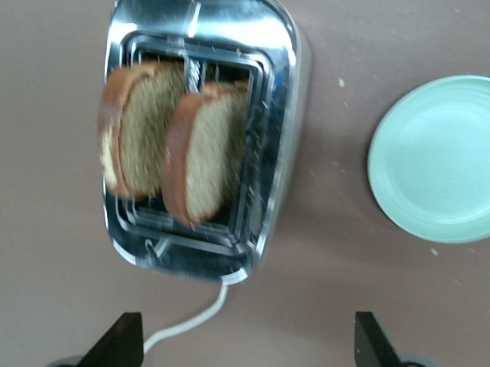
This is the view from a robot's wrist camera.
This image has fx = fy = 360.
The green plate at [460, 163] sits three hundred sixty-five millimetres from the gripper's fingertips.
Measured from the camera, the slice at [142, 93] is two hundred fifty-seven millimetres away.
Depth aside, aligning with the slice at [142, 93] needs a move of eighty-three millimetres left and one hundred eighteen millimetres up.
